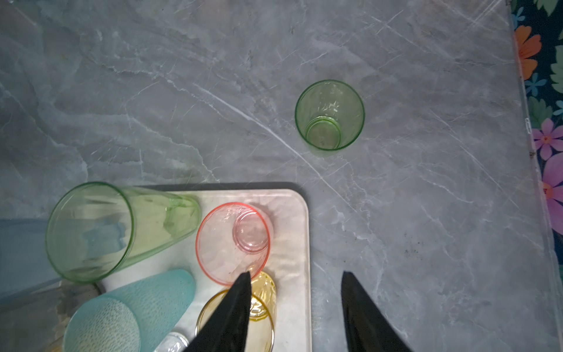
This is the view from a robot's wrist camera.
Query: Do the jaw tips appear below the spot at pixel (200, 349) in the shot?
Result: No
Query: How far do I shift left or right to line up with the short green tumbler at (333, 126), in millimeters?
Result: Right: 68 millimeters
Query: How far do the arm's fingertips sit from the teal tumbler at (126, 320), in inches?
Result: 8.0 inches
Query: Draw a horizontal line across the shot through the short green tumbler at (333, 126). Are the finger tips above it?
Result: No
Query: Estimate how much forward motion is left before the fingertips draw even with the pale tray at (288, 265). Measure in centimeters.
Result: 14.4 centimeters
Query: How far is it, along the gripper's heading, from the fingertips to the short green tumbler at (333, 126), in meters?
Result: 0.258 meters
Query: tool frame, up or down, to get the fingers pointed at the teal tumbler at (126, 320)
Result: Down
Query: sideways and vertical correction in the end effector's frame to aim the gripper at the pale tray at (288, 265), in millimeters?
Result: Left: 6 millimeters; down: 168 millimeters
